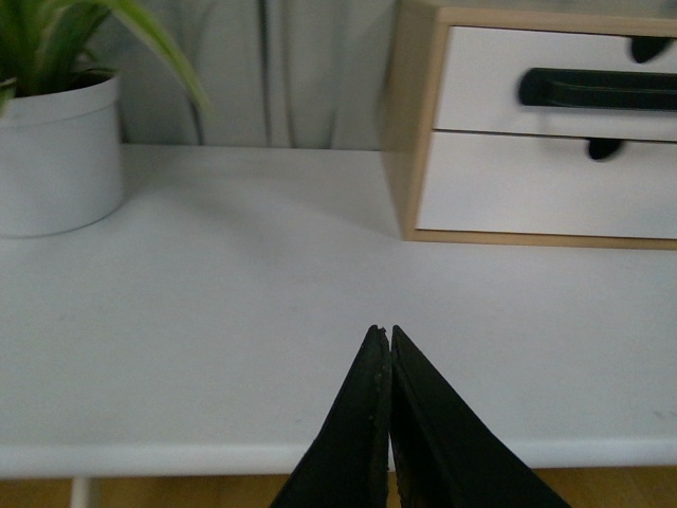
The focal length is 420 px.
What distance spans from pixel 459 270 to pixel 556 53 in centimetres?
19.0

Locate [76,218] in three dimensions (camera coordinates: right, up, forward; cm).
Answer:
(-26.3, 4.2, 42.2)

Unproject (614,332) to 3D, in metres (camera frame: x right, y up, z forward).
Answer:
(0.217, -0.057, 0.330)

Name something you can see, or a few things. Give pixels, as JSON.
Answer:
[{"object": "white plant pot", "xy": [53, 159]}]

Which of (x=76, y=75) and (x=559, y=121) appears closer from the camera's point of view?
(x=559, y=121)

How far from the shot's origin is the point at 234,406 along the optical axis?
0.862ft

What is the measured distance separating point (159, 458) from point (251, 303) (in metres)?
0.136

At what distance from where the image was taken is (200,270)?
382mm

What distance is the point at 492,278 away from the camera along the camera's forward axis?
14.99 inches

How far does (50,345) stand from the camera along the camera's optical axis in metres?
0.300

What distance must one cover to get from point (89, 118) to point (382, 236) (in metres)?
0.297

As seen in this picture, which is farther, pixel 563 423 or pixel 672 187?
pixel 672 187

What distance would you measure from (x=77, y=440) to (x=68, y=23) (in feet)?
1.118

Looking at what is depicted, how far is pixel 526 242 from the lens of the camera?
1.400 ft

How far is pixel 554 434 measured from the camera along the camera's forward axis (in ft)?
0.832

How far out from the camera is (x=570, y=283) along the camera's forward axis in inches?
14.95

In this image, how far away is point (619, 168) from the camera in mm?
378

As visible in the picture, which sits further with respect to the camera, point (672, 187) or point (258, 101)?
point (258, 101)
